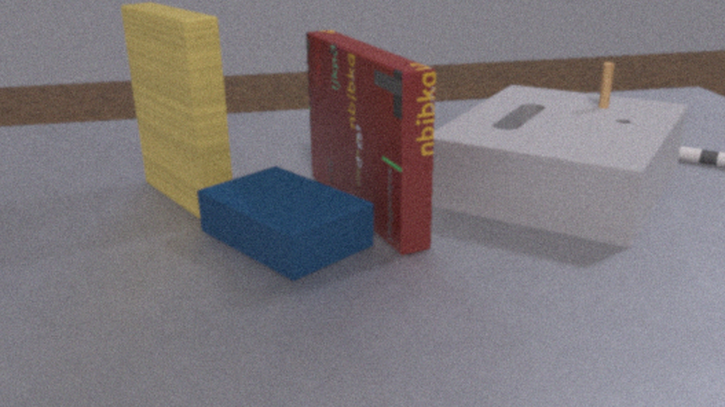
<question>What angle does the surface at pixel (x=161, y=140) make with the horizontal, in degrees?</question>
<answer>90°.</answer>
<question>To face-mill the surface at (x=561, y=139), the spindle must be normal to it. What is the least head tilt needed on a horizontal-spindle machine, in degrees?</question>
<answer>90°.</answer>
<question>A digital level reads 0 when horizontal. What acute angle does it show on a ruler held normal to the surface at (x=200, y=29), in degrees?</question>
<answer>0°.</answer>
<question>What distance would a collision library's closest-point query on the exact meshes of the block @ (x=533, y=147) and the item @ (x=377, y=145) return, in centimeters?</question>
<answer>2 cm.</answer>
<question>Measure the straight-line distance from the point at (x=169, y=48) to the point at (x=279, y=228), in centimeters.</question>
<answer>10 cm.</answer>
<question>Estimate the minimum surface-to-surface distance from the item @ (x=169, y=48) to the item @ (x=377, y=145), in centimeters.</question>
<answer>5 cm.</answer>
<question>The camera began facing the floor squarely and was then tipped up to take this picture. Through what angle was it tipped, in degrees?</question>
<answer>67°.</answer>
